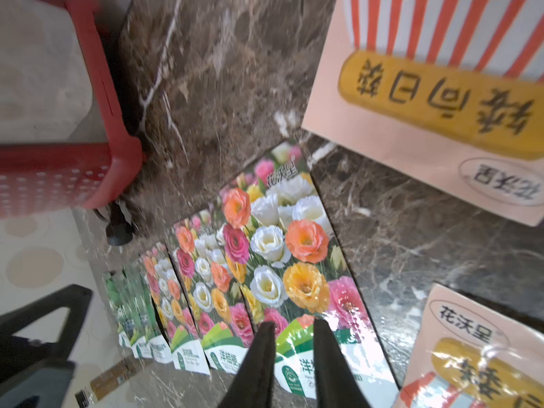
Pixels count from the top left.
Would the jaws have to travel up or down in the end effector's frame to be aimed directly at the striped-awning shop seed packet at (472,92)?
Up
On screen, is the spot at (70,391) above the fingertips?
No
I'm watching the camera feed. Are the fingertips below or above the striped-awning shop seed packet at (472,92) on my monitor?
Below
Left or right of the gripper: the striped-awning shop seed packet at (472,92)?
Right
